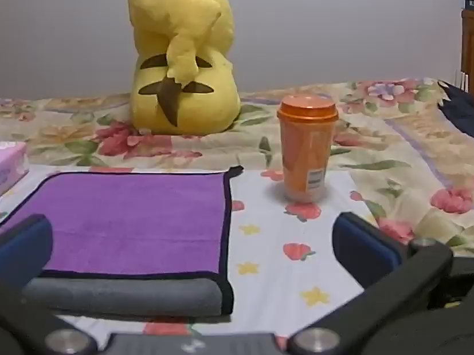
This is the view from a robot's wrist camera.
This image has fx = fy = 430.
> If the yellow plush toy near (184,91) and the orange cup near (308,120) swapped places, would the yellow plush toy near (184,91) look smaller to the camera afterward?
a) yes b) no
b
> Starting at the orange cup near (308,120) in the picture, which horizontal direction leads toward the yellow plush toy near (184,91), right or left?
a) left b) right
a
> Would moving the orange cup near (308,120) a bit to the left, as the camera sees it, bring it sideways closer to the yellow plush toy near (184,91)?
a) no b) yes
b
